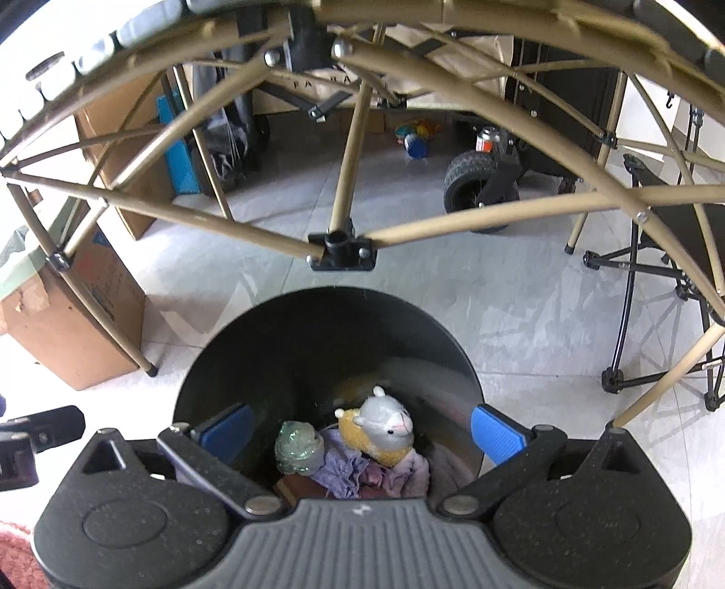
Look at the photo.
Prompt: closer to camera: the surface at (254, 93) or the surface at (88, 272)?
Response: surface at (88, 272)

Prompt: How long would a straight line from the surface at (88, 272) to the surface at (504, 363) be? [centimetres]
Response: 74.5

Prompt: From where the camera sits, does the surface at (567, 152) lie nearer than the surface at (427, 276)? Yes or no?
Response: Yes.

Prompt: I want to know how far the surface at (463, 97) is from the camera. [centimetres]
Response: 12.8

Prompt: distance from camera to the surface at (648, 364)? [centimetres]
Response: 48.9

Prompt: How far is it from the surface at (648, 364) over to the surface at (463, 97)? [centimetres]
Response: 65.7

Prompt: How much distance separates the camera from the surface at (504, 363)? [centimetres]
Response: 52.7

